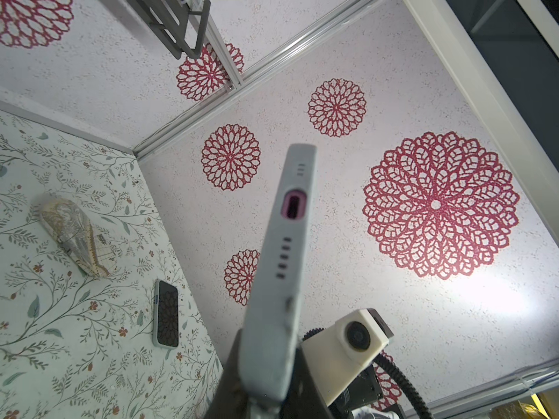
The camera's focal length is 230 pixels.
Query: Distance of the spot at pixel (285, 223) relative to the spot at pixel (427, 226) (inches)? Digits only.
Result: 28.6
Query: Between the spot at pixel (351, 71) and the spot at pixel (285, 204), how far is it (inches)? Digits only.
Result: 30.1
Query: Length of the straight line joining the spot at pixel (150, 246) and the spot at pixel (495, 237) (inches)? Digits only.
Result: 36.2
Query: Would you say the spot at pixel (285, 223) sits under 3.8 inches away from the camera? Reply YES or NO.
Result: YES
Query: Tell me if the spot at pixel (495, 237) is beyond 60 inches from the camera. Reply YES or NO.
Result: NO
